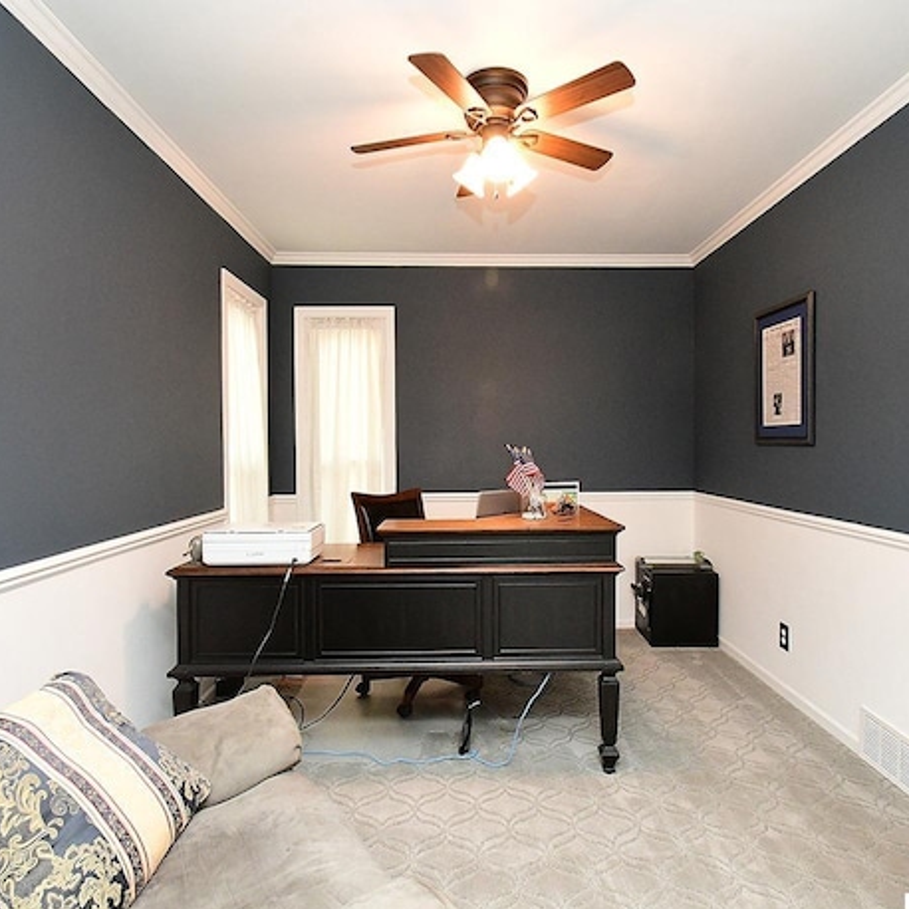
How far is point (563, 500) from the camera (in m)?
3.170
